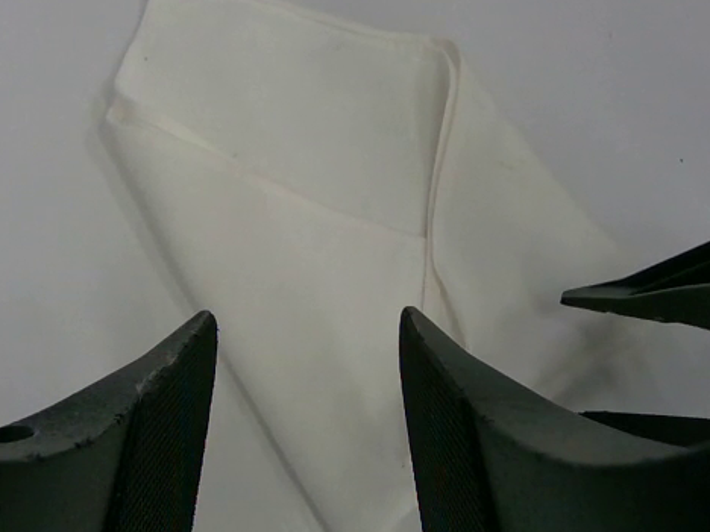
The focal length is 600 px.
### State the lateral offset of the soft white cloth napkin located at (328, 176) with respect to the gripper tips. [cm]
Best guess: 1.3 cm to the right.

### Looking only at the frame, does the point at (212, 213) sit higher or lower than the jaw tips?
In the frame, the point at (212, 213) appears higher than the jaw tips.

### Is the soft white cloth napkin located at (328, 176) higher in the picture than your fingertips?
Yes.

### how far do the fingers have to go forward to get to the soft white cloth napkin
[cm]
17.0 cm along the approach axis.

